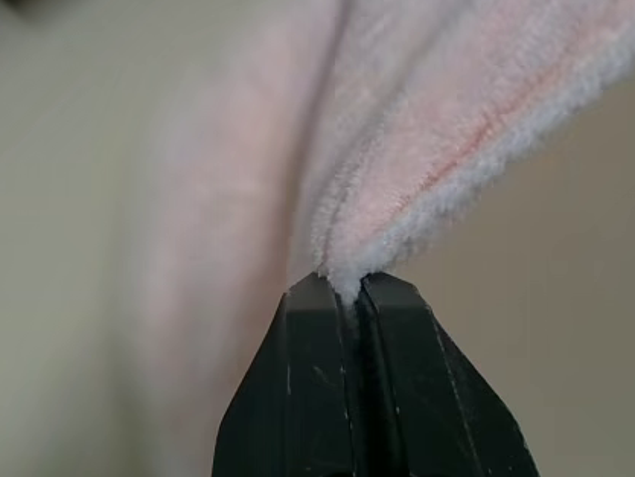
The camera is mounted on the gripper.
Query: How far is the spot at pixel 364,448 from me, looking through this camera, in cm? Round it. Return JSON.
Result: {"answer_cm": 7}
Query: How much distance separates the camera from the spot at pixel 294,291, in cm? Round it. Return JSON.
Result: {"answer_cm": 8}
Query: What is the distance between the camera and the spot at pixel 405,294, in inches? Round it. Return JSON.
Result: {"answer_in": 3}
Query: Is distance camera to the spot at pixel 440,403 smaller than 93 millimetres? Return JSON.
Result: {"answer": true}
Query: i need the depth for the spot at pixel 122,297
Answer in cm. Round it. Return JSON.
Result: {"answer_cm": 22}
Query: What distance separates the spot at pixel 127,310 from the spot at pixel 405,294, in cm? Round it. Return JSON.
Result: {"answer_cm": 16}
